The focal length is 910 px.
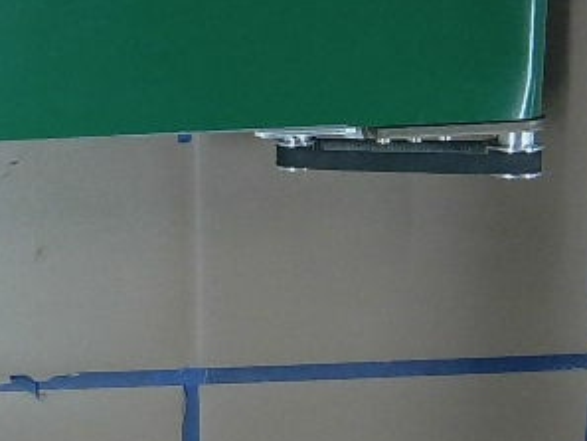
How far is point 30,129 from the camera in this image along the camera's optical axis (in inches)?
15.74

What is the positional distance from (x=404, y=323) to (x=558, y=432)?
12.0 cm

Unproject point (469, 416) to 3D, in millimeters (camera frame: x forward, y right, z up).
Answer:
(566, 102, -114)

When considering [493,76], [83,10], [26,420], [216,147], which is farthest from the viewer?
[26,420]

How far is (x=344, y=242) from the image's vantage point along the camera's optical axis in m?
0.52

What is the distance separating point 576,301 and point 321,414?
0.525 ft

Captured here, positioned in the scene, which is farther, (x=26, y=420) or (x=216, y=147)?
(x=26, y=420)

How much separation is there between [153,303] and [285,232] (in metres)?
0.08

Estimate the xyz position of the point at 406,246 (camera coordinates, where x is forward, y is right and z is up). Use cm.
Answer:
(52.6, 6.2, -1.4)

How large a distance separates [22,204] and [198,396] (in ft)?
0.50

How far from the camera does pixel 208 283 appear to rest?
0.52m

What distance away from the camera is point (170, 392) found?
0.53 meters

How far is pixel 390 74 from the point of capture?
1.372 feet

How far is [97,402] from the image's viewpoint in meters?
0.53

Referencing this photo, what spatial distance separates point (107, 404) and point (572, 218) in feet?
0.93

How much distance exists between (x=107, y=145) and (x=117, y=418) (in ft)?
0.54

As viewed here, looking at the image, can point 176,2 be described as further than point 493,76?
No

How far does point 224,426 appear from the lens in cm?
54.4

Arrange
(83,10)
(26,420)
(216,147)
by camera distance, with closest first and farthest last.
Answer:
(83,10) → (216,147) → (26,420)

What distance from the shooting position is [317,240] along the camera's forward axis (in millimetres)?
517

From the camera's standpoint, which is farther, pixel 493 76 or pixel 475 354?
pixel 475 354

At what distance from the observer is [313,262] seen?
520 millimetres

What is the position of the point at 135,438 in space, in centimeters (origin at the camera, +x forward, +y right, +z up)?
(53.9, -9.3, -12.7)
